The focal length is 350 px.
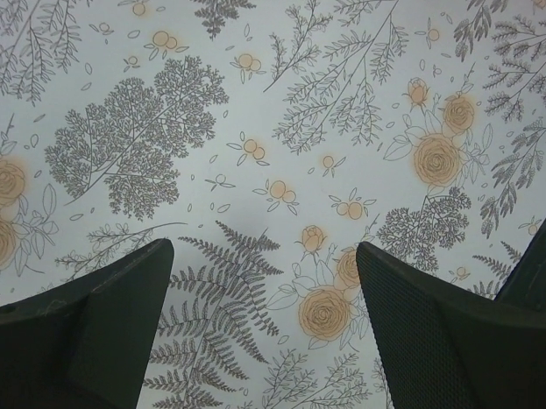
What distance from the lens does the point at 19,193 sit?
0.220 metres

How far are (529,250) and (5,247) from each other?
394 millimetres

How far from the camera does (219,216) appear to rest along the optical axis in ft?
0.795

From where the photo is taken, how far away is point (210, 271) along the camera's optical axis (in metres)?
0.242

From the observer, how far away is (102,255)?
0.229 meters

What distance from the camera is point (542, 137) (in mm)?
287

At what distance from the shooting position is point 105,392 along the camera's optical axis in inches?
3.51

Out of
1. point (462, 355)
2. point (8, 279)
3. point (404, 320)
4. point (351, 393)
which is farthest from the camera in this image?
point (351, 393)

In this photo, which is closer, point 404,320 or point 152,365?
point 404,320

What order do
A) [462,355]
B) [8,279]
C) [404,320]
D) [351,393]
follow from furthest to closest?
[351,393] → [8,279] → [404,320] → [462,355]

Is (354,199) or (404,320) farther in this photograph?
(354,199)

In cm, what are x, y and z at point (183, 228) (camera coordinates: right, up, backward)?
(-6.2, -1.7, -23.8)

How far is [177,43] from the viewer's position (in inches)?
9.29

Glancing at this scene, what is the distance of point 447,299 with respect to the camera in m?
0.084

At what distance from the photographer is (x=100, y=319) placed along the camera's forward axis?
3.40 inches

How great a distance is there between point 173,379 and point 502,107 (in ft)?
1.080

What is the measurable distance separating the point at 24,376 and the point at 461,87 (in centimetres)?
31.4

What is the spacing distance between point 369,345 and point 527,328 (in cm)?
22.8

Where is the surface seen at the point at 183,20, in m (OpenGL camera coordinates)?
(-0.062, 0.128, -0.237)

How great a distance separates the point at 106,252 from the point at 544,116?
358mm

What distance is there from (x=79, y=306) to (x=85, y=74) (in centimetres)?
20.3

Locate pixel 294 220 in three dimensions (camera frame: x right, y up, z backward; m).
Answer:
(0.016, -0.012, -0.252)

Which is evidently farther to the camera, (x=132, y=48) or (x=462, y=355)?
(x=132, y=48)
